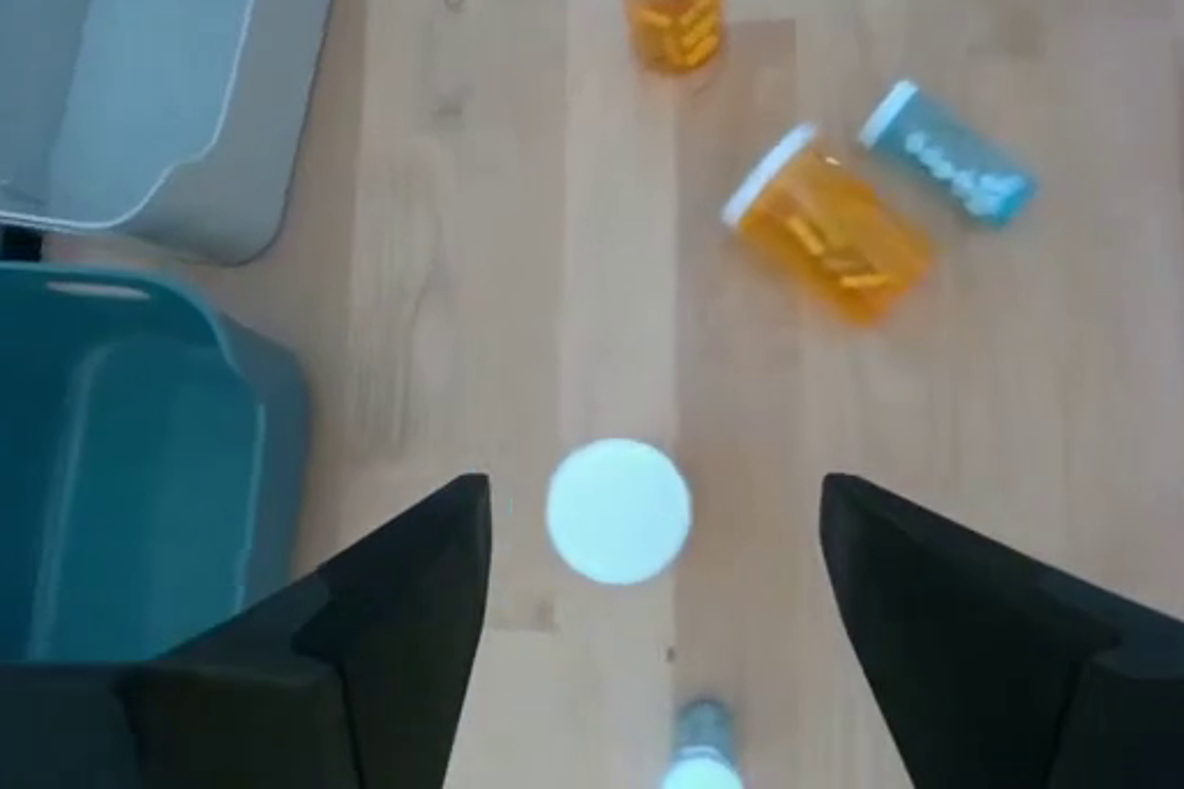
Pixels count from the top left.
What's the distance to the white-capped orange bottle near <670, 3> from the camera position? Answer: It's about 25.7 centimetres away.
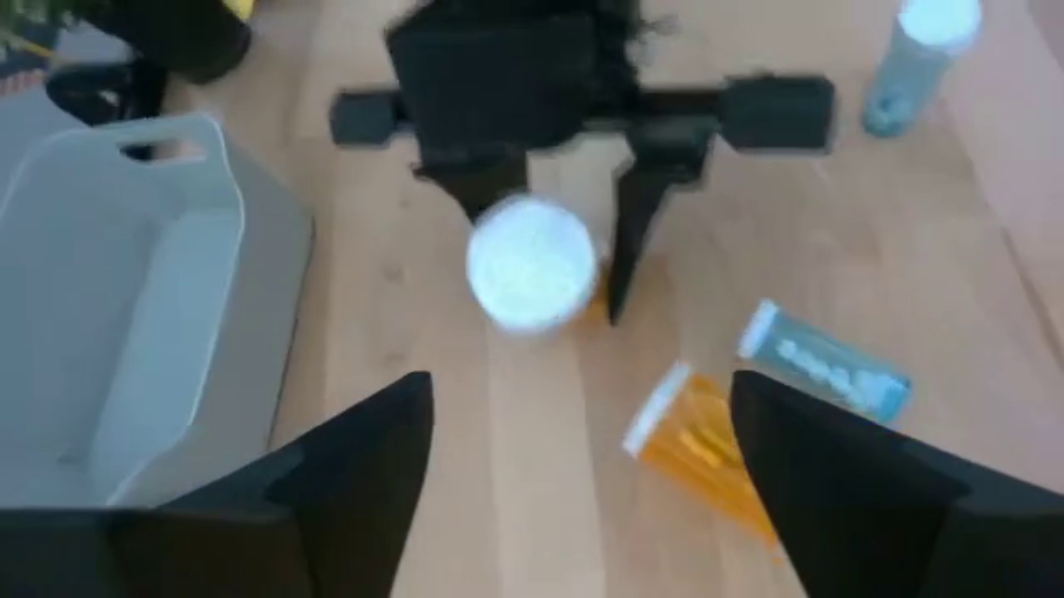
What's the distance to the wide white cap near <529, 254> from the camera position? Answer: It's about 18.3 centimetres away.
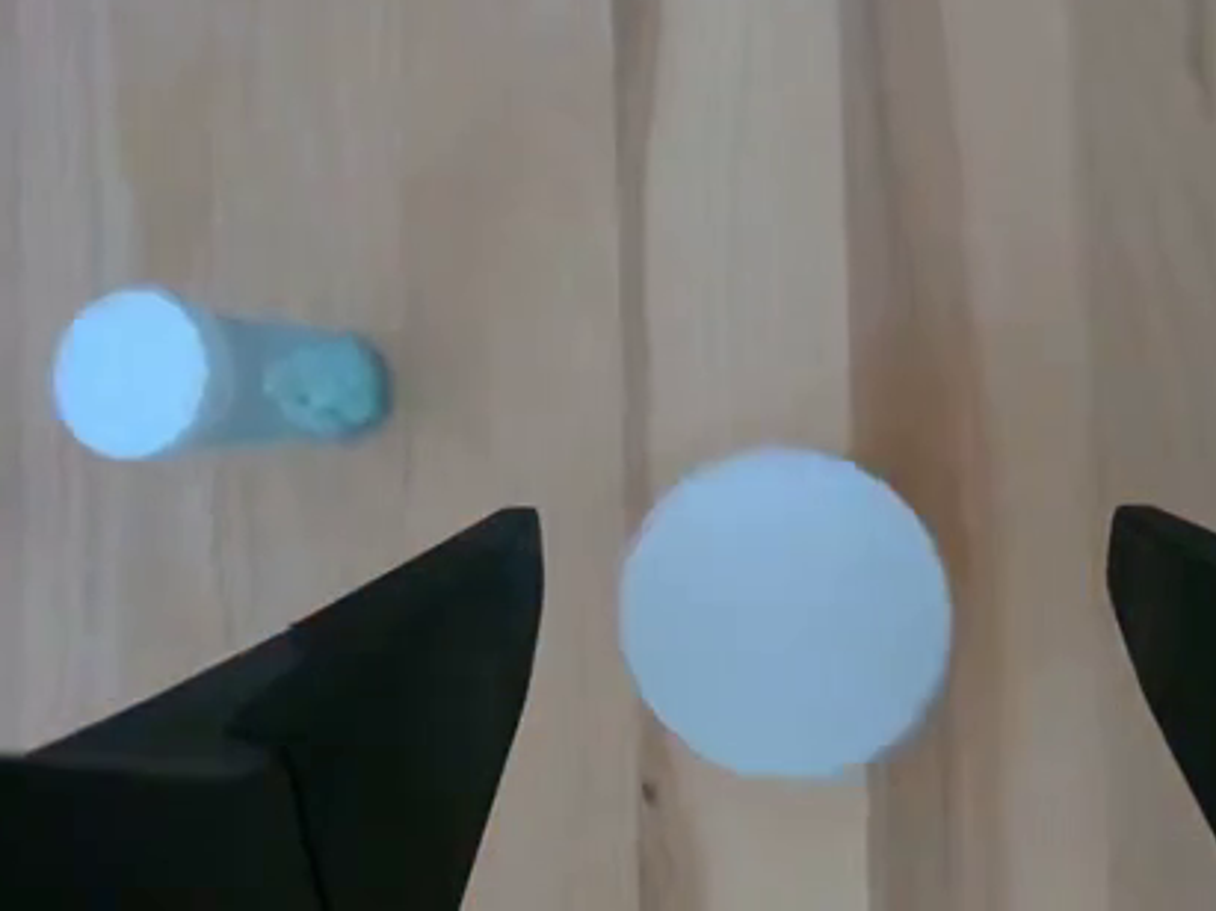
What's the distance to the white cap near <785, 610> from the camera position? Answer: It's about 13.2 centimetres away.
